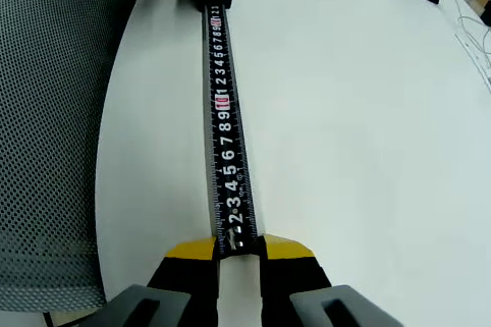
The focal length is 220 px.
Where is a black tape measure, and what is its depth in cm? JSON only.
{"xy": [232, 206], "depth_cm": 12.3}
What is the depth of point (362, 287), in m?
0.107
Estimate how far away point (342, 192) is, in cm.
13.7
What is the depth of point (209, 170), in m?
0.137
